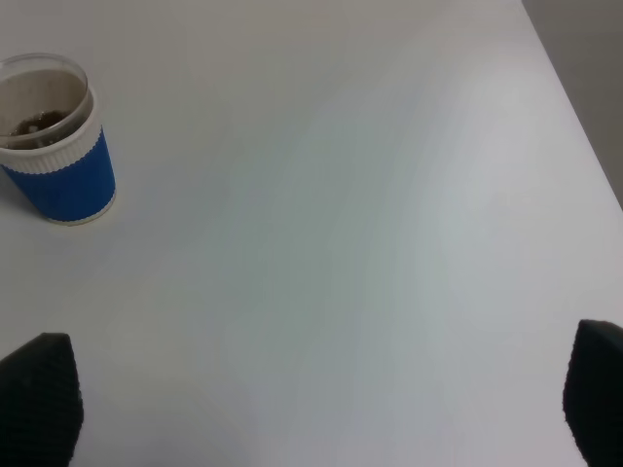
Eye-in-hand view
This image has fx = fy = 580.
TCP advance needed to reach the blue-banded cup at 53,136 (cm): 24
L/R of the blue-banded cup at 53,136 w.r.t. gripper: left
